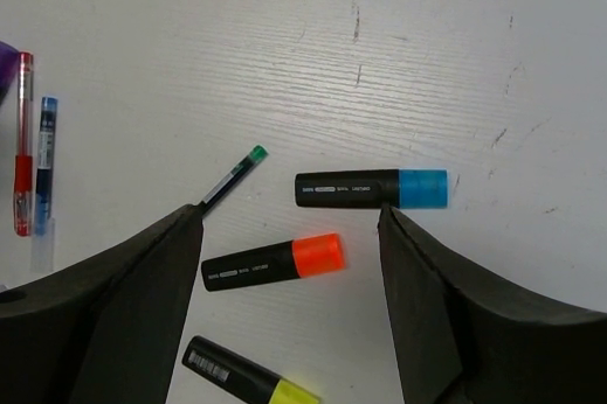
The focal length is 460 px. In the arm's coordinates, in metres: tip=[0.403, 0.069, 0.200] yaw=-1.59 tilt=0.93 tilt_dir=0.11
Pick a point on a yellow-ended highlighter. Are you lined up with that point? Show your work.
Yellow-ended highlighter: at (253, 383)
Going straight down, the gripper lands at: (342, 197)
Gap right in the picture ≈ -0.064 m
Gap up in the picture ≈ -0.135 m
Picture right, in the arm's axes = (cos(yaw), sin(yaw)) = (cos(-1.59), sin(-1.59)) = (-0.019, -1.000)
Picture up, in the arm's axes = (-sin(yaw), cos(yaw)) = (1.000, -0.019)
Move = gap right × picture right + gap up × picture up = -0.064 × (-0.019, -1.000) + (-0.135) × (1.000, -0.019) = (-0.134, 0.067) m
New position = tip + move = (0.403, 0.069) + (-0.134, 0.067) = (0.269, 0.136) m
Length of the move = √((-0.134)² + 0.067²) = 0.150 m
Lined up (within 0.02 m)? 0.150 ≥ 0.02, so no
